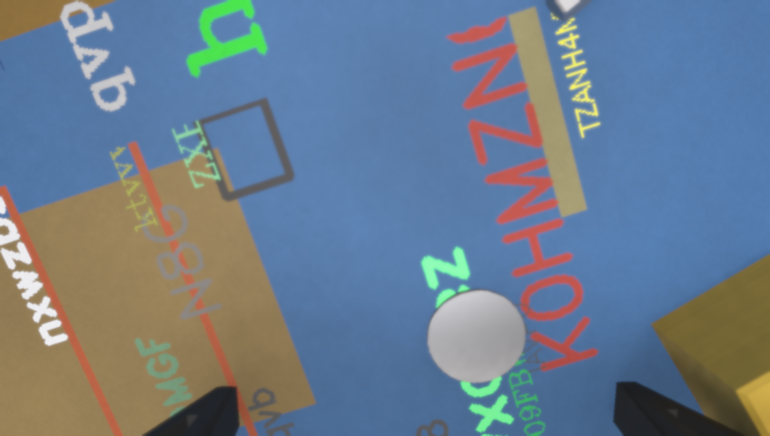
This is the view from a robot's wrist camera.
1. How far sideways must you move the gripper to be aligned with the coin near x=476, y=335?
1.2cm right
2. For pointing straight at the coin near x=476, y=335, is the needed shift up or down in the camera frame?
up
